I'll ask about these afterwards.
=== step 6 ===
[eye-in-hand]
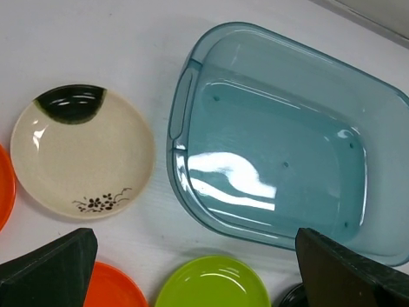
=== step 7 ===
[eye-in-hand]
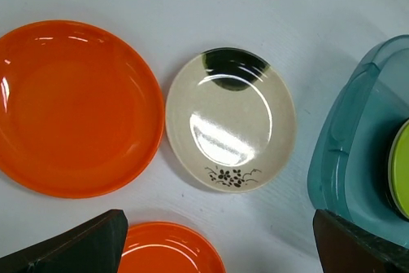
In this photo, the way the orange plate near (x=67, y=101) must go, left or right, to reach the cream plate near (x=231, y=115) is right.
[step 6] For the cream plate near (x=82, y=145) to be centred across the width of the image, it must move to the right.
